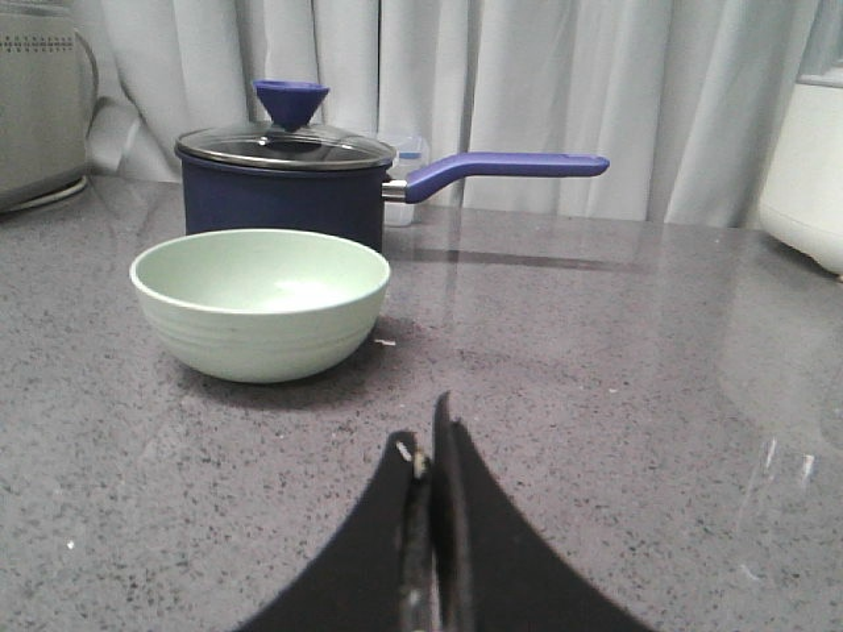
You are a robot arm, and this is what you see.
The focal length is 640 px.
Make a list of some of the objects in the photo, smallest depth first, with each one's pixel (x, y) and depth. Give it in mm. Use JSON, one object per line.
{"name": "light green bowl", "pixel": [254, 306], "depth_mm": 406}
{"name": "dark blue saucepan", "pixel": [289, 171], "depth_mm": 445}
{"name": "white appliance", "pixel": [801, 199], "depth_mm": 582}
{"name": "white appliance", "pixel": [42, 156], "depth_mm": 588}
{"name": "white curtain", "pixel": [686, 100], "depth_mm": 696}

